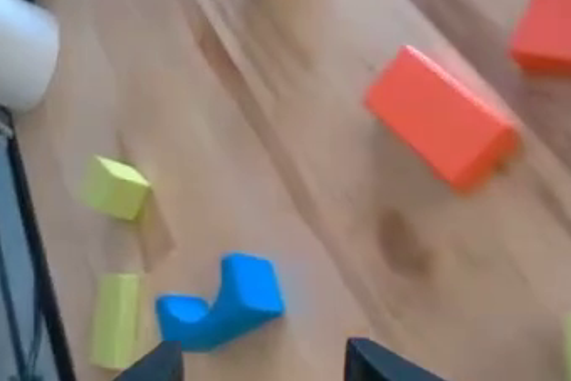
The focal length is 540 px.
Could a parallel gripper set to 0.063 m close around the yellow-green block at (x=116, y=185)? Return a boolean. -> True
